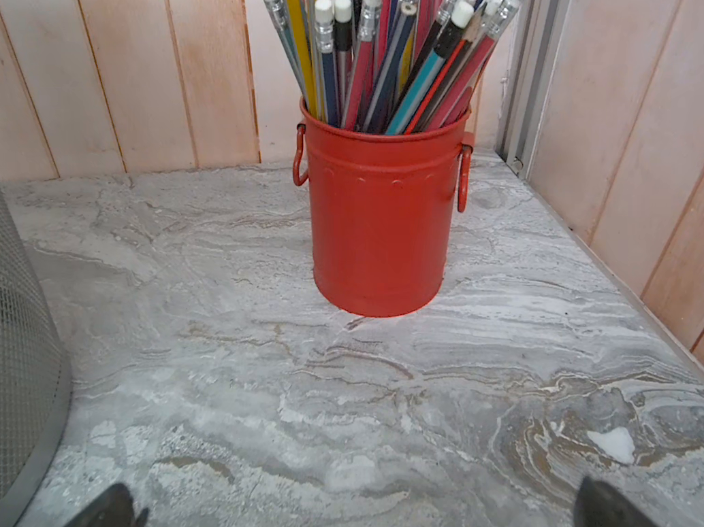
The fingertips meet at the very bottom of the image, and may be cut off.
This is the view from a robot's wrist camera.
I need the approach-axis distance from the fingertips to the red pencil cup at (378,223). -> approx. 17.3cm
